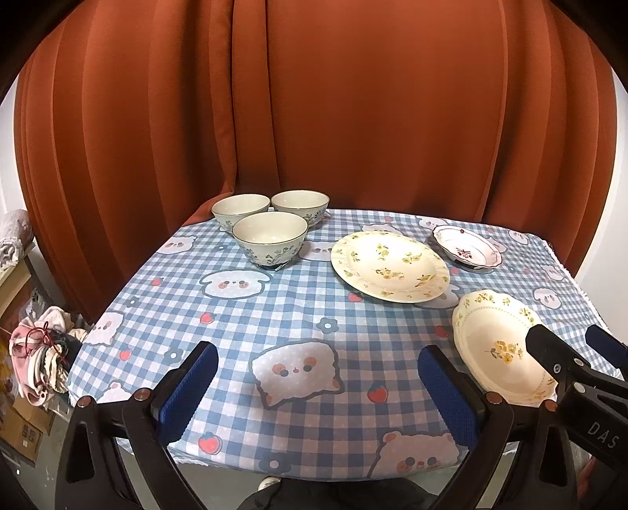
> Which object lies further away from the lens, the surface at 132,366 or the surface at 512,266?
the surface at 512,266
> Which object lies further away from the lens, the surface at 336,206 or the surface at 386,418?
the surface at 336,206
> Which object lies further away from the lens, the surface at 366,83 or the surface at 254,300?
the surface at 366,83
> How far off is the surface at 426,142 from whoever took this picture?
approximately 48.8 cm
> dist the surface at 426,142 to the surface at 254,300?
approximately 53.2 cm
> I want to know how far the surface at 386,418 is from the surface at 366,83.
approximately 61.3 cm
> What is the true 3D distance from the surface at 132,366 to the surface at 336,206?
approximately 58.1 cm
